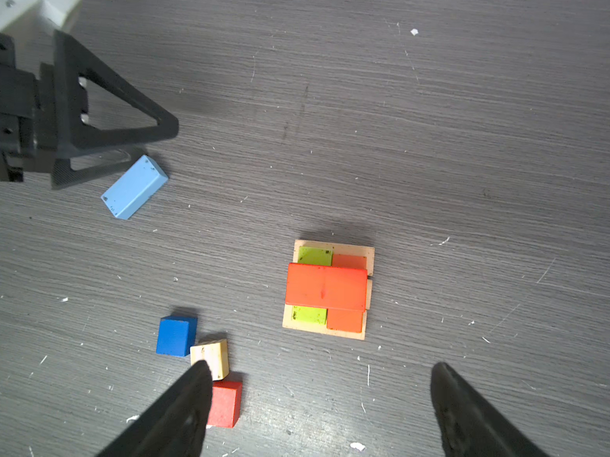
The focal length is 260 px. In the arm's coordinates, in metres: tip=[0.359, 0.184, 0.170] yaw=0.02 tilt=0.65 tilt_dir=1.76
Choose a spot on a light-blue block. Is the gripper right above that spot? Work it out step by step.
Light-blue block: at (144, 177)
Going straight down, the gripper lands at: (340, 317)
Error right in the image ≈ -0.199 m
Error up in the image ≈ 0.124 m
Image right, in the arm's axes = (cos(yaw), sin(yaw)) = (cos(0.02), sin(0.02)) = (1.000, 0.020)
Image up, in the arm's axes = (-sin(yaw), cos(yaw)) = (-0.020, 1.000)
Move = error right * image right + error up * image up = -0.199 * (1.000, 0.020) + 0.124 * (-0.020, 1.000) = (-0.201, 0.120) m
Target = tip + move = (0.359, 0.184) + (-0.201, 0.120) = (0.158, 0.304) m
Length of the move = sqrt((-0.201)^2 + 0.120^2) = 0.234 m
Lined up (within 0.02 m)? 0.234 >= 0.02, so no
